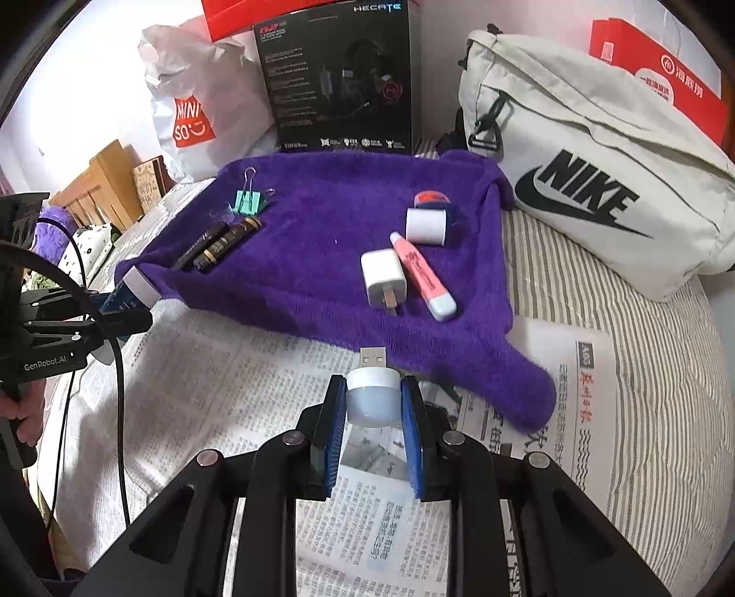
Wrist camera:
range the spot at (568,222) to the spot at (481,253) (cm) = 11.4
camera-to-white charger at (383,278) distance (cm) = 17.6
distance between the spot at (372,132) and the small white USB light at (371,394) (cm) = 35.2
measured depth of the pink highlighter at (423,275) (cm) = 19.4
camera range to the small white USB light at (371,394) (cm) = 10.4
